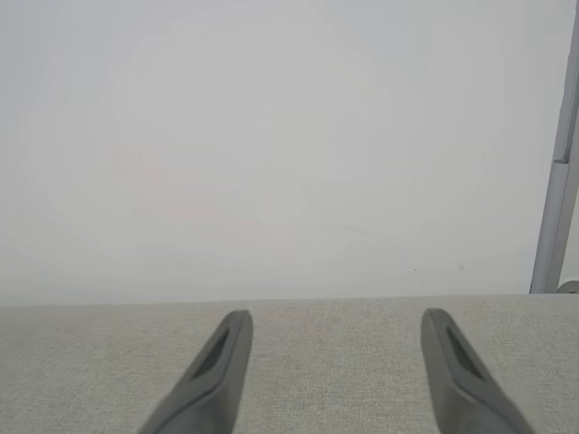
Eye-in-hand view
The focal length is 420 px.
What distance separates the point at column 270, row 268 from the camera (mm)? -> 621mm
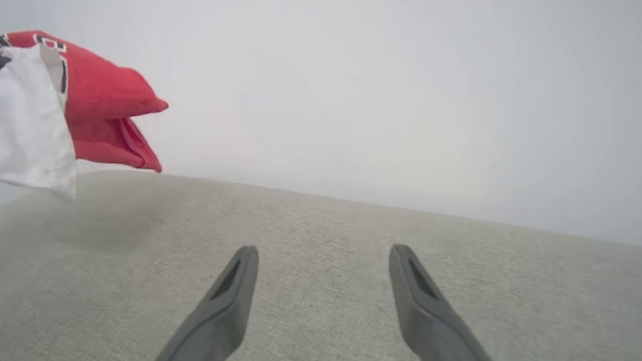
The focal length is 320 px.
What distance separates the point at column 528, row 25 from the camera (mm)? -> 370mm
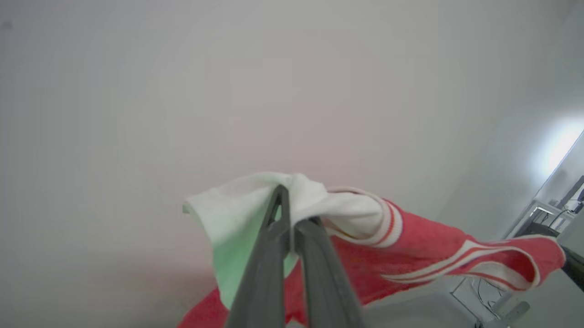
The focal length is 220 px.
What distance separates the point at column 211, row 56 from the camera (mm)? -> 262mm
